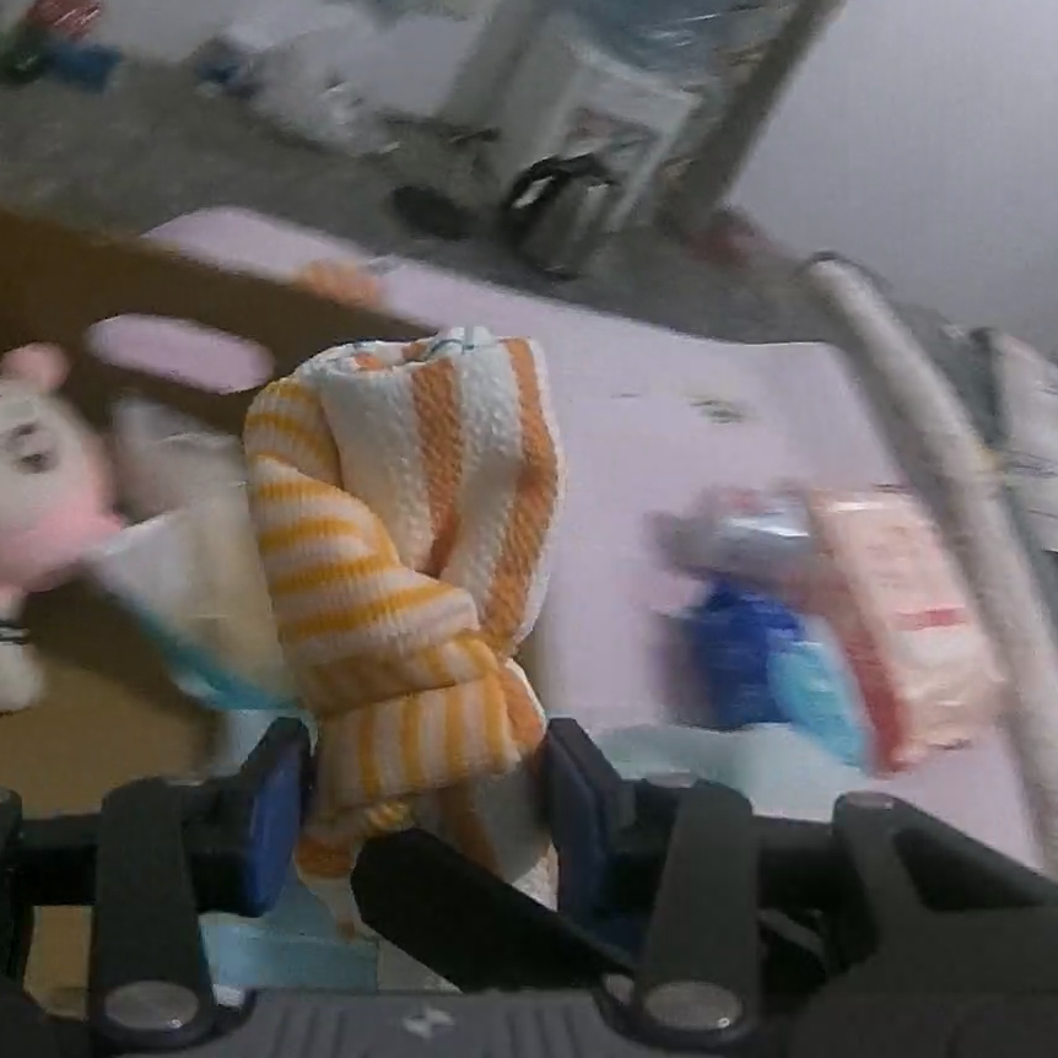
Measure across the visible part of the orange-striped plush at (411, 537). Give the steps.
True size ≈ 7.4 cm
Edges: (393, 343), (439, 828)
Size in the image = sqrt((439 - 393)^2 + (828 - 343)^2) = 487 px
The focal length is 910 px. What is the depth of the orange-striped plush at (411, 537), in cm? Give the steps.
Depth = focal length * true size / size in the image = 910 * 7.4 / 487 = 13.8 cm
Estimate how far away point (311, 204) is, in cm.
144.1
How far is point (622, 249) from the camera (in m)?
1.75
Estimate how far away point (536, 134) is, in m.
1.59
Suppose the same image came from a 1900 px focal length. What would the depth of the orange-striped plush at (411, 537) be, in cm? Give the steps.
Depth = focal length * true size / size in the image = 1900 * 7.4 / 487 = 28.9 cm
